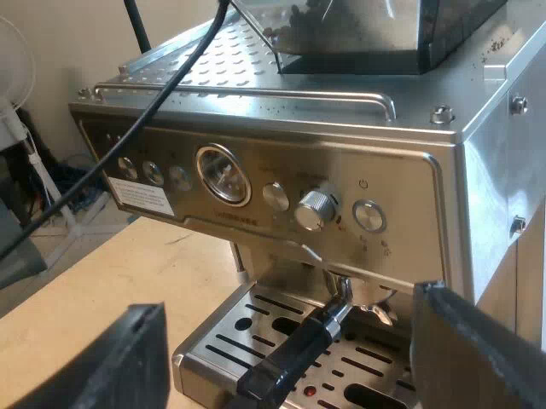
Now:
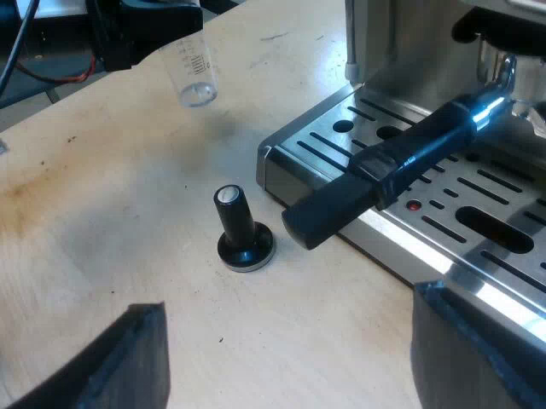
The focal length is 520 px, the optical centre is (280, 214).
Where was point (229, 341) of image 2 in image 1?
out of view
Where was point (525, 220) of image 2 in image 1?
[397, 388]
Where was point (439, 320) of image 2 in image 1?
on the gripper
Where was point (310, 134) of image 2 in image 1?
[216, 336]
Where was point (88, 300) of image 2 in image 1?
out of view
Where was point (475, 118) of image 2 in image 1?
[328, 328]
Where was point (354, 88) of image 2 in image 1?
[248, 286]
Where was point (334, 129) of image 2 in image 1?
[236, 327]
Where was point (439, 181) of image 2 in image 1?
[327, 363]
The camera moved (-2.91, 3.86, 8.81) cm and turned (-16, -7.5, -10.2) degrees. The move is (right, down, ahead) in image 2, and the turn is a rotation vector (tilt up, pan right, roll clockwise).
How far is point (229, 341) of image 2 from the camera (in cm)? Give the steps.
Match in image 1: out of view, so can't triangulate
Depth ≈ 40.4 cm
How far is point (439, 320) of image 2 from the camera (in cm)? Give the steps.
Match in image 1: it moves with the camera, so can't triangulate
Depth ≈ 9.9 cm
